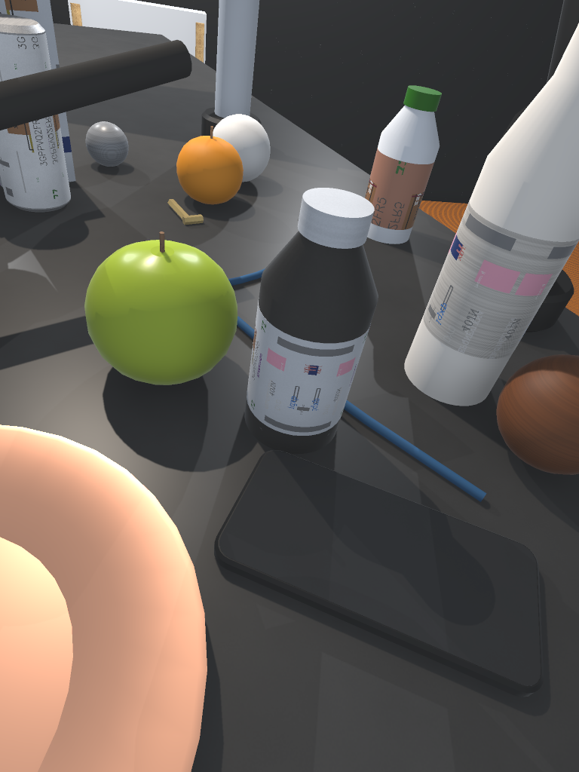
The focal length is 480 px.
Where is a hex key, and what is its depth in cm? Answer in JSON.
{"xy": [184, 215], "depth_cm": 44.5}
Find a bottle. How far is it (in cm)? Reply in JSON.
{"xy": [403, 166], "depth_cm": 43.4}
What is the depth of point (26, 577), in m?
0.189
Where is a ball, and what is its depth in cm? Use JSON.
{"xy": [246, 142], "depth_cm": 49.7}
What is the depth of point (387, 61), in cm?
247.3
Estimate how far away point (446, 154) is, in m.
2.884
